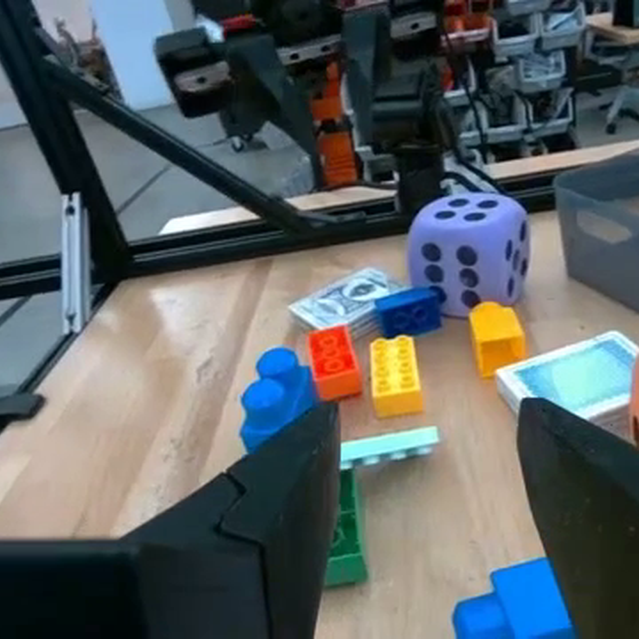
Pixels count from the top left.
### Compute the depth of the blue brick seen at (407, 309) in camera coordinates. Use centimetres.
45.3

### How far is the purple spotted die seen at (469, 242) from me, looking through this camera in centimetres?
42.8

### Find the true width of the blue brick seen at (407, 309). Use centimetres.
5.0

